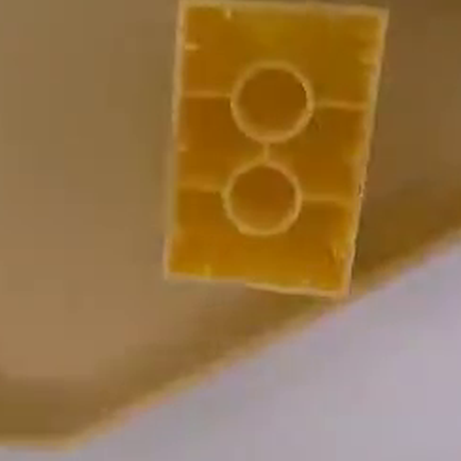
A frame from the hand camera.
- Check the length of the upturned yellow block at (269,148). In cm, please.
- 4.8 centimeters
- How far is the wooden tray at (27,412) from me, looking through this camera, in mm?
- 171 millimeters
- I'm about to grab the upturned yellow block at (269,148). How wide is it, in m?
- 0.033 meters
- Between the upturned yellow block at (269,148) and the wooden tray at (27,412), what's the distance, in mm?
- 88 millimeters
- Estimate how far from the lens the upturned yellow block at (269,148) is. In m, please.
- 0.126 meters
